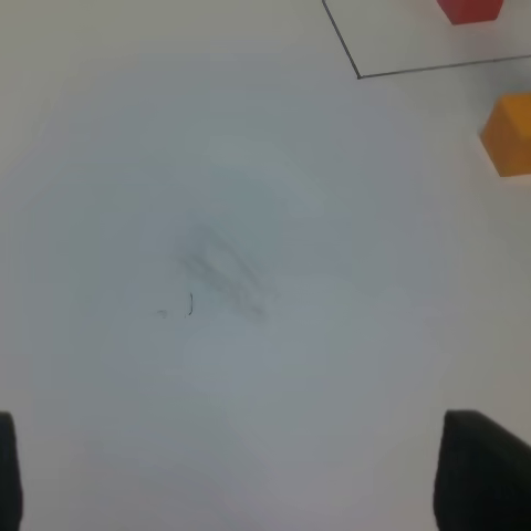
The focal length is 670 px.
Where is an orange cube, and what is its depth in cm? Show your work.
Position in the image: (523, 133)
Edges: (521, 94), (525, 174)
Apparent size = sqrt((525 - 521)**2 + (174 - 94)**2) = 80 px
Real size ~ 5.4 cm
Distance from the camera = focal length * real size / apparent size = 670 * 5.4 / 80 = 45.2 cm
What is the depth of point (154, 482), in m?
0.349
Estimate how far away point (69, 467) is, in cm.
35.3
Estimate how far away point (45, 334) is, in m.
0.396
